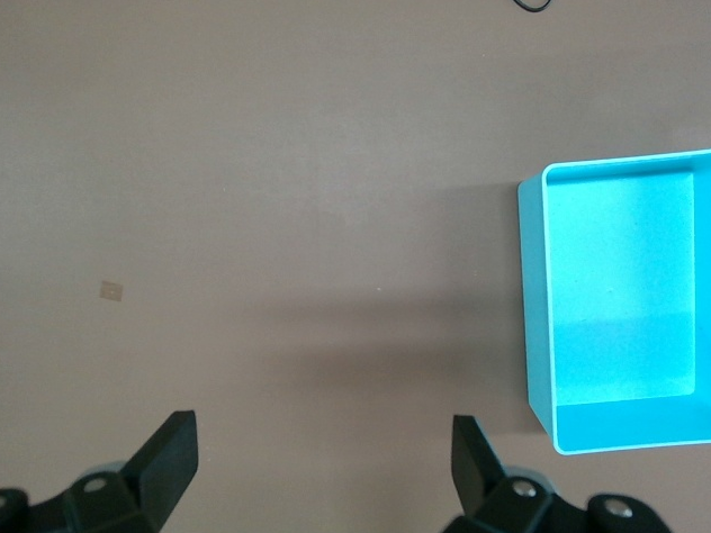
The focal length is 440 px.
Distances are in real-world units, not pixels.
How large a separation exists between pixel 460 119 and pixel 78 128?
0.49m

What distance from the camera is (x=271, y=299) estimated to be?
1.877ft

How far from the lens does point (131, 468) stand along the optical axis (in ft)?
0.38

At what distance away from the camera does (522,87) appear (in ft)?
1.77

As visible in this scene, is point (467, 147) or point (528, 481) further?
point (467, 147)

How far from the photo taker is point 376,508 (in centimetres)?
59.8

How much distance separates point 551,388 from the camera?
18.92 inches

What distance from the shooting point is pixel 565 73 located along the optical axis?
21.17 inches

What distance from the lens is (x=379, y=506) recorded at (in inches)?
23.53

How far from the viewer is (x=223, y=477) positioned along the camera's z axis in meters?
0.60

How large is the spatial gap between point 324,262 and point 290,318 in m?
0.09

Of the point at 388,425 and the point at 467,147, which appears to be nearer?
the point at 467,147

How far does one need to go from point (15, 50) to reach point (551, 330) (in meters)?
0.73

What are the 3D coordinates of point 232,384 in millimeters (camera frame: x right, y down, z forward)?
(-166, 158, 584)

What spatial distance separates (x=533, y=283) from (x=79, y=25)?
64.7 cm

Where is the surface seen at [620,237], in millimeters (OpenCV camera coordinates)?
(341, -37, 555)
